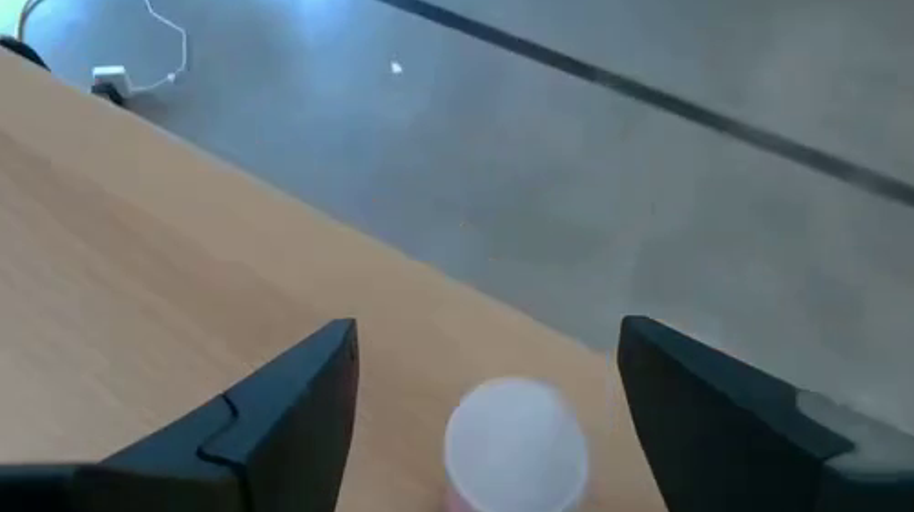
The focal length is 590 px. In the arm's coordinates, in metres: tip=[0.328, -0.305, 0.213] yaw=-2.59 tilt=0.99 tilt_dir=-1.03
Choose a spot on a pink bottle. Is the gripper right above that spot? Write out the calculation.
Pink bottle: at (513, 456)
Spot straight below the gripper: (477, 456)
Gap right in the picture ~ 0.002 m
Gap up in the picture ~ -0.018 m
Picture right, in the arm's axes = (cos(yaw), sin(yaw)) = (cos(-2.59), sin(-2.59)) = (-0.852, -0.524)
Picture up, in the arm's axes = (-sin(yaw), cos(yaw)) = (0.524, -0.852)
Move = gap right * picture right + gap up * picture up = 0.002 * (-0.852, -0.524) + (-0.018) * (0.524, -0.852) = (-0.011, 0.014) m
Target = tip + move = (0.328, -0.305) + (-0.011, 0.014) = (0.317, -0.291) m
Distance to move = sqrt((-0.011)**2 + 0.014**2) = 0.018 m
Lined up (within 0.02 m)? 0.018 < 0.02, so yes
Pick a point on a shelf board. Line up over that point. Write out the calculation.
Shelf board: at (64, 201)
Spot straight below the gripper: (477, 456)
Gap right in the picture ~ -0.144 m
Gap up in the picture ~ 0.085 m
Picture right, in the arm's axes = (cos(yaw), sin(yaw)) = (cos(-2.59), sin(-2.59)) = (-0.852, -0.524)
Picture up, in the arm's axes = (-sin(yaw), cos(yaw)) = (0.524, -0.852)
Move = gap right * picture right + gap up * picture up = -0.144 * (-0.852, -0.524) + 0.085 * (0.524, -0.852) = (0.167, 0.003) m
Target = tip + move = (0.328, -0.305) + (0.167, 0.003) = (0.495, -0.302) m
Distance to move = sqrt(0.167**2 + 0.003**2) = 0.167 m
Already lined up (within 0.02 m)? 0.167 >= 0.02, so no
